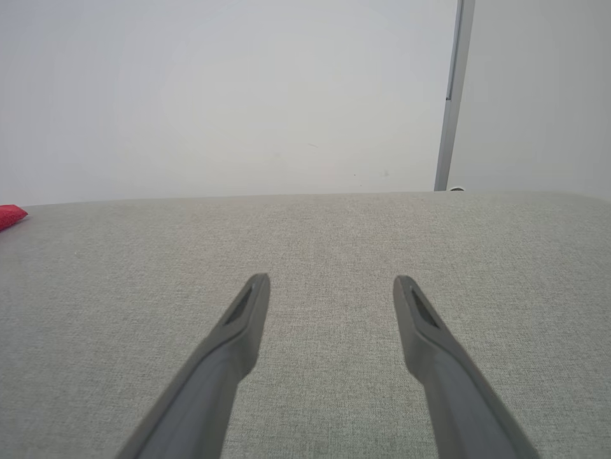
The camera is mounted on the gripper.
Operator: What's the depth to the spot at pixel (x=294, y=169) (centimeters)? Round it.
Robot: Approximately 66 cm.
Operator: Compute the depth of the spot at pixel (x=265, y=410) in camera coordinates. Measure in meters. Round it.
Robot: Approximately 0.19 m.
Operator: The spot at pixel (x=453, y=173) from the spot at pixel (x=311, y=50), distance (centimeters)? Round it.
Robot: Approximately 37 cm.
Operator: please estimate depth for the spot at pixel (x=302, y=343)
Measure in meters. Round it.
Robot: Approximately 0.22 m.
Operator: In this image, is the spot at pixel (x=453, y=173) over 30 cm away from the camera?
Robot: Yes.
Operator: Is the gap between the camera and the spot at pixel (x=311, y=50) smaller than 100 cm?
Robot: Yes.
